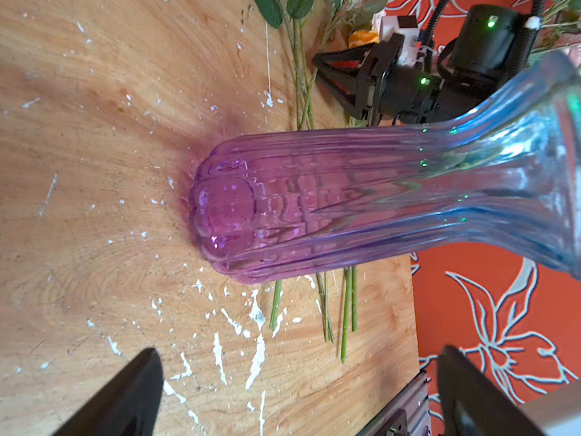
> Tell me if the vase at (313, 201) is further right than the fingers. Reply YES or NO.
YES
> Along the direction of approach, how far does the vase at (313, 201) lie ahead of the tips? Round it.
0.10 metres
